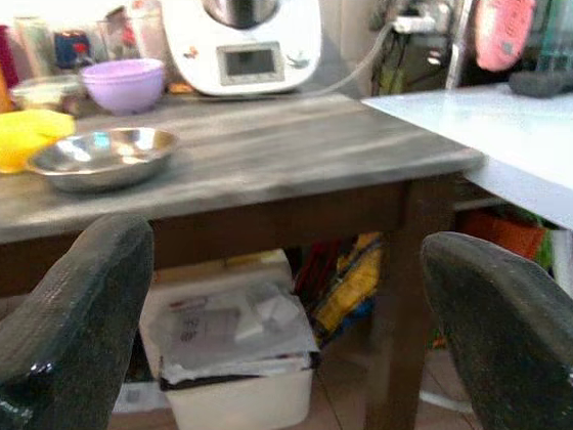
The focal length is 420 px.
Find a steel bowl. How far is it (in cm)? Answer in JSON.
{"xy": [100, 158], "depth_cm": 48.7}
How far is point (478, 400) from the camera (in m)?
0.080
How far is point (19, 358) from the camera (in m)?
0.056
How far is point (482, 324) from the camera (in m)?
0.077
